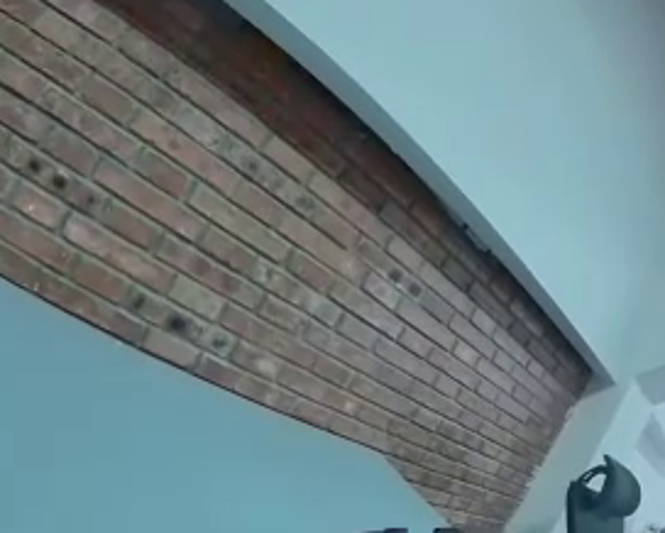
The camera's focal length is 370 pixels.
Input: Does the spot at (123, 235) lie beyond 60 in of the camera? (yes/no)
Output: no
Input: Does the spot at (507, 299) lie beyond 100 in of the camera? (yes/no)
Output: no
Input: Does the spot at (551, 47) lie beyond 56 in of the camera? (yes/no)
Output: no
